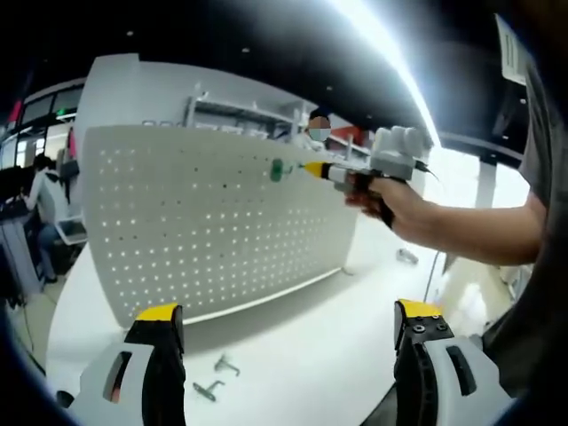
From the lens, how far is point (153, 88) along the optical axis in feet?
5.43

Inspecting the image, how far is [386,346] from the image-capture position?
0.990 feet

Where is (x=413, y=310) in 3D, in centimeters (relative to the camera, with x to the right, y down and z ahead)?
(7.5, 5.5, 8.4)

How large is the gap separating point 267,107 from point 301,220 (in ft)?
9.96

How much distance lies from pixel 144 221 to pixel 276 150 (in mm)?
264

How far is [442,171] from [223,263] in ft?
17.95

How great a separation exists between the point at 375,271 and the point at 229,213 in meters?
0.60

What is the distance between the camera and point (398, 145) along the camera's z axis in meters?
0.20

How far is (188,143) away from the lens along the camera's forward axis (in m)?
0.24

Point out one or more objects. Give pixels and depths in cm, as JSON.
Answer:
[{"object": "green hook", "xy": [276, 170], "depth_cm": 35.7}, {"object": "white table", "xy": [311, 355], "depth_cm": 29.0}]

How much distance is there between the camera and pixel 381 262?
74.6 cm

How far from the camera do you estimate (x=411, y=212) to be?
20.0 centimetres

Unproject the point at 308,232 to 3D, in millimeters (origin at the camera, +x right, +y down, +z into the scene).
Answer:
(55, 37, 472)

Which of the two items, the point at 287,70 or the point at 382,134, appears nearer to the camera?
the point at 382,134

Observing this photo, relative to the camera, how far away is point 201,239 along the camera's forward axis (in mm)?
296

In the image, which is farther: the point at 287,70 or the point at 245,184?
the point at 287,70

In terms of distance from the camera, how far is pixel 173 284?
0.28 m

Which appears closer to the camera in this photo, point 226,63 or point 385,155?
point 385,155
